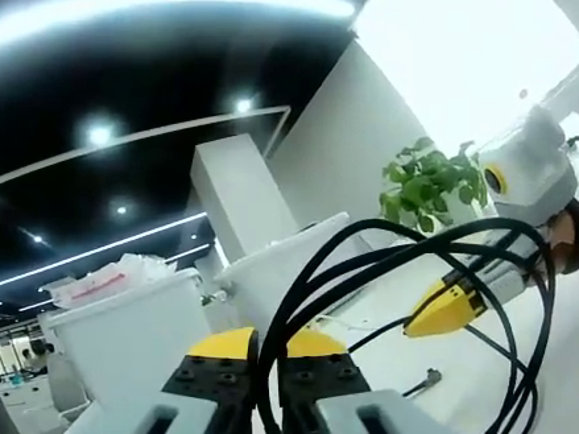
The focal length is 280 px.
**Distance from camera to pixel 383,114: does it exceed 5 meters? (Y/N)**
N

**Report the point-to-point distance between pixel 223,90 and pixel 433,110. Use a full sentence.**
The actual distance between pixel 223,90 and pixel 433,110 is close to 2.21 meters.

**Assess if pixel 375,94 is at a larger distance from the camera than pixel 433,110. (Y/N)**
Y

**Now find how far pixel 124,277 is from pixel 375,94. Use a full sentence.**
Pixel 375,94 and pixel 124,277 sit about 2.89 meters from each other.

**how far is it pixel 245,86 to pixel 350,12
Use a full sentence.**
The distance separating pixel 245,86 and pixel 350,12 is roughly 1.44 meters.

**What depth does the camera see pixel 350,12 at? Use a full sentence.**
From the look of it, pixel 350,12 is 2.15 meters from the camera.

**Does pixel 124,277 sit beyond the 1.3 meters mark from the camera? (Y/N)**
N

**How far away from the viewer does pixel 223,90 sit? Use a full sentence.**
The distance from the camera to pixel 223,90 comes out to 2.78 meters.

